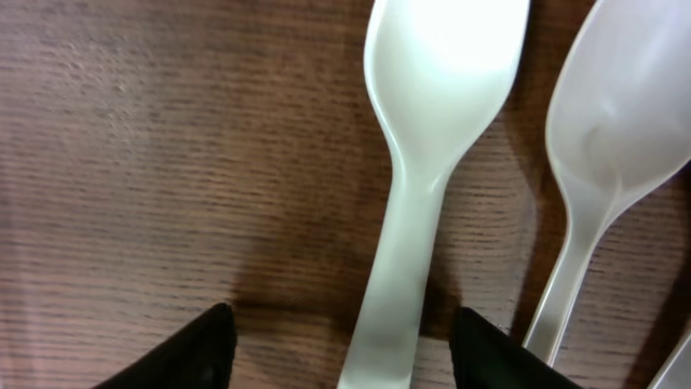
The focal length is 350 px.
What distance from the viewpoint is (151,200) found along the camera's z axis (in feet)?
0.301

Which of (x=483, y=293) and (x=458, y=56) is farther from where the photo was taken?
(x=483, y=293)

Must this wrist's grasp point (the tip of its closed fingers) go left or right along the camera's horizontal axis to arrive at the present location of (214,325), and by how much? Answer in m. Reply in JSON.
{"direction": "left", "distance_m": 0.029}

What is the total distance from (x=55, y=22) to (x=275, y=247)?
0.076 metres

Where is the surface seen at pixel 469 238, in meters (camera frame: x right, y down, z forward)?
(0.033, 0.012, 0.092)

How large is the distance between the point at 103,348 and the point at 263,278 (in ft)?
0.176

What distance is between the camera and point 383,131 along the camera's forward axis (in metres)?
0.082

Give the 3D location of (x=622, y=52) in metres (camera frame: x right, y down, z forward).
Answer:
(0.057, -0.029, 0.071)

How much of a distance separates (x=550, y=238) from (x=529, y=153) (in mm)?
24

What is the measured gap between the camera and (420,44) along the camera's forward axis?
7.5 centimetres

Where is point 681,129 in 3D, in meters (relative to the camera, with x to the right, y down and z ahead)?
(0.073, -0.014, 0.075)

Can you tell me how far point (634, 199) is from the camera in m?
0.081

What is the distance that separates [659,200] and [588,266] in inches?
0.94

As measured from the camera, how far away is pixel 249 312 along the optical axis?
3.88 inches

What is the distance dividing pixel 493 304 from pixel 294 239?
0.189 ft

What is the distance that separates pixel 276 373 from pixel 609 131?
0.106 meters

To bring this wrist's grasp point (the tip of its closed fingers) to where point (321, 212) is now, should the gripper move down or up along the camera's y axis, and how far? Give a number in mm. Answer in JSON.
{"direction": "up", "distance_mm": 30}

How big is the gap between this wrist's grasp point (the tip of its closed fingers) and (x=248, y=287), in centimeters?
2.7

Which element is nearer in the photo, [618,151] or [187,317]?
[618,151]

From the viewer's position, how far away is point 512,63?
7.5 centimetres

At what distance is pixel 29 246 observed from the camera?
0.095 m

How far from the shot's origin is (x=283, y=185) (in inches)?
3.56

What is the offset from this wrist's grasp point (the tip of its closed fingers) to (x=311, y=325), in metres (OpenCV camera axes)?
(-0.009, 0.003, 0.004)

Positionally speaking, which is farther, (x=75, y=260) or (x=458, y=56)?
(x=75, y=260)

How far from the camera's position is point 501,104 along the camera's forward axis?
0.077 m
